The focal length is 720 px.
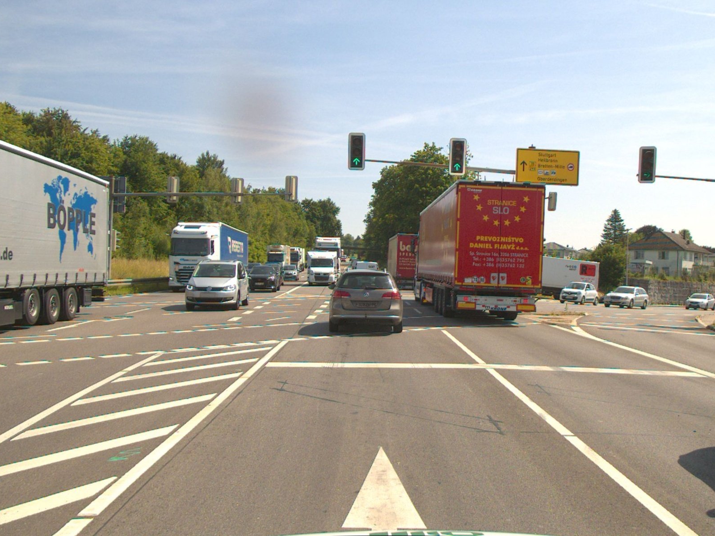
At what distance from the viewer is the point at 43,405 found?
8.23 m

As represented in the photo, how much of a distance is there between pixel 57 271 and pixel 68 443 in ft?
44.6

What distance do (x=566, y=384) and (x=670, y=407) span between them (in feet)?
5.60

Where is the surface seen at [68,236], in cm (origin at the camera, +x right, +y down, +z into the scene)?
(-776, -81, 1974)

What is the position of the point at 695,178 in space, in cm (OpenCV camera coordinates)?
(1324, -334, 2775)

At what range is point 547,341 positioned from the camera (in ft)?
51.8

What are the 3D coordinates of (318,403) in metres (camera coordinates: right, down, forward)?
(-0.44, 1.46, 8.21)

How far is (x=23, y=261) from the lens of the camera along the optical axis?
16903 millimetres

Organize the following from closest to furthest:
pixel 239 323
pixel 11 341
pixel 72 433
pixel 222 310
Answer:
pixel 72 433, pixel 11 341, pixel 239 323, pixel 222 310

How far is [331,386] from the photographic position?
30.9ft

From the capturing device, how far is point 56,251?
18.8 meters

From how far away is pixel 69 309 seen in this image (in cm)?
2033

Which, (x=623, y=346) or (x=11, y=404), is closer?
(x=11, y=404)

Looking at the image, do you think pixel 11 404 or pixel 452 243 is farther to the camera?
pixel 452 243

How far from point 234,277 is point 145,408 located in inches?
700

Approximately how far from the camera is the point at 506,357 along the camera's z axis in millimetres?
12671

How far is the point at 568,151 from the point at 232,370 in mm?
20520

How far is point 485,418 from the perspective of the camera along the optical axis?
24.3 ft

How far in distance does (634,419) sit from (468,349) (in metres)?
6.24

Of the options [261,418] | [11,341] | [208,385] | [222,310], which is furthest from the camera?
[222,310]

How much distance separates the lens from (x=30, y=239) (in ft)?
56.2

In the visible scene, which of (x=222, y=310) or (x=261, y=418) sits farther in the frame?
(x=222, y=310)

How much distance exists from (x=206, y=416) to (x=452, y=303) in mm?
15836
